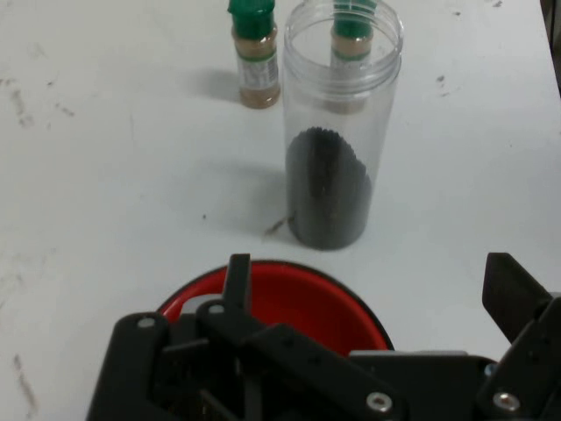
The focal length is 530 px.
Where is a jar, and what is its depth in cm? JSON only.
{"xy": [342, 63], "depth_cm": 27.7}
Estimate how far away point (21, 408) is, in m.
0.349
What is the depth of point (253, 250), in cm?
40.7
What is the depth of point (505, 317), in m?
0.168
